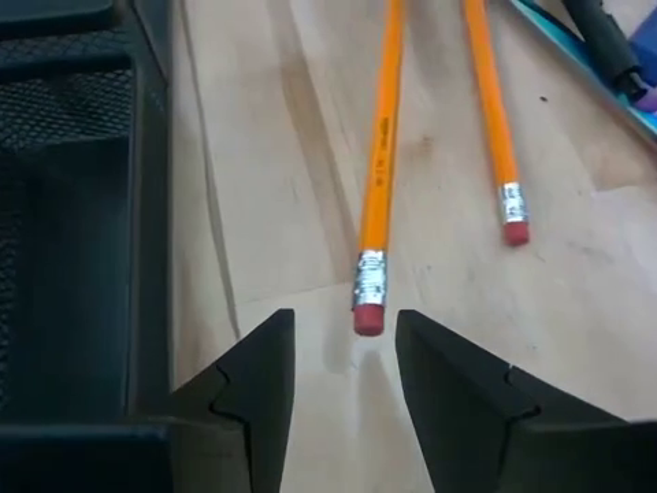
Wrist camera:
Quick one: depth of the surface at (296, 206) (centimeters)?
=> Around 15.4 cm
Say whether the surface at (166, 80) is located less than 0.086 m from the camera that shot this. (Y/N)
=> N
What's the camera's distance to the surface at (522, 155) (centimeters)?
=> Around 16.5 cm
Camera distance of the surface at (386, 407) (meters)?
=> Around 0.130 m
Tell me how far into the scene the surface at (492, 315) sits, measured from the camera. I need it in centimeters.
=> Around 14.1 cm
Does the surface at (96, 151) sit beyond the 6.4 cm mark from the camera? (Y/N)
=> Y
